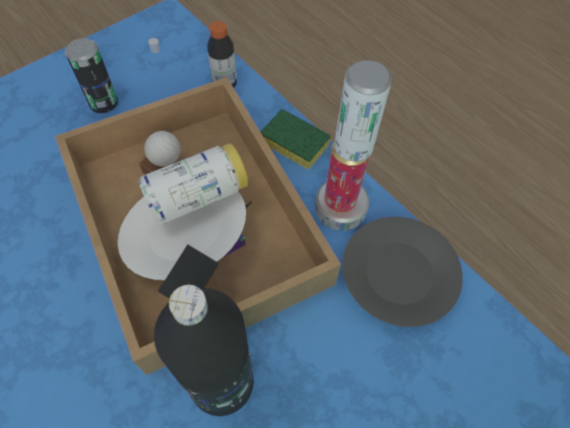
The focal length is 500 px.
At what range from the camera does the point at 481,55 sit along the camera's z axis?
7.100 ft

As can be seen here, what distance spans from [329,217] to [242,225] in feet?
0.469

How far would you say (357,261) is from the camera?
2.527ft

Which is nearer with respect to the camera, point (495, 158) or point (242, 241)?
point (242, 241)

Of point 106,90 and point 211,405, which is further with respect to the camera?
point 106,90

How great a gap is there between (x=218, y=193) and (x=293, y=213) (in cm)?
12.3

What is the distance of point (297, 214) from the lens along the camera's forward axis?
75.3 cm

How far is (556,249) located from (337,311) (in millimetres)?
1272

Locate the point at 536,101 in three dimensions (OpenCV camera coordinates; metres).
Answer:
(1.024, -0.459, 2.035)

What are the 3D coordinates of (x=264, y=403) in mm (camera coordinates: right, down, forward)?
(-27, 255, 674)

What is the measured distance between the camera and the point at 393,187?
1.809 meters

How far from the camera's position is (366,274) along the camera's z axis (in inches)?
30.19

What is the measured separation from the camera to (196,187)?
2.325 feet

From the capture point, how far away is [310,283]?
0.700 metres

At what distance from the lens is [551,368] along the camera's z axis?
0.703 m

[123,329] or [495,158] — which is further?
[495,158]

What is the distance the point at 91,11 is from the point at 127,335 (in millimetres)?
2066

